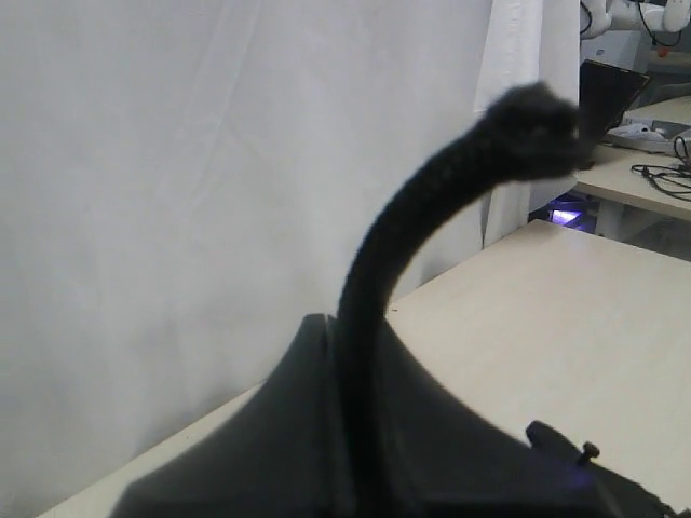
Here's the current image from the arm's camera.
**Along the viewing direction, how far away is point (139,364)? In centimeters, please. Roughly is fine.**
Roughly 49 centimeters.

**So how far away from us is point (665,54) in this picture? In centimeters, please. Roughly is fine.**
Maybe 336 centimeters.

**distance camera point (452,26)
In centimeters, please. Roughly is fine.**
I'd say 69 centimeters.

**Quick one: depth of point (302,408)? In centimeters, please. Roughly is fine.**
Point (302,408) sits about 8 centimeters away.

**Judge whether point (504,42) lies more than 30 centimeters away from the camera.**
Yep

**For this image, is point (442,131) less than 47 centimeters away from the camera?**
Nope

